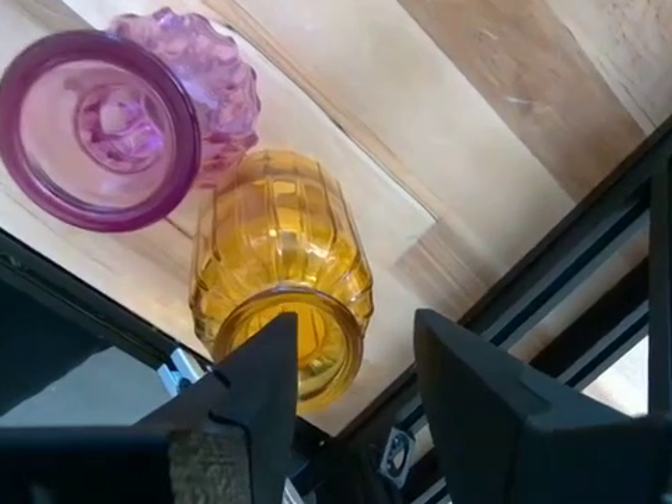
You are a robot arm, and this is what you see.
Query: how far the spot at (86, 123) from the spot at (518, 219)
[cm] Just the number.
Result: 19.6
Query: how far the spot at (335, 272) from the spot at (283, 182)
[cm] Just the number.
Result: 4.3
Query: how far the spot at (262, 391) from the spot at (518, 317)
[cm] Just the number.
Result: 19.0
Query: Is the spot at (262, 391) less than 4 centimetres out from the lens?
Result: no
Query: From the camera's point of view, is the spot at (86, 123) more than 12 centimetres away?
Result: no
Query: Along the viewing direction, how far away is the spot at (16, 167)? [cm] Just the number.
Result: 8.4
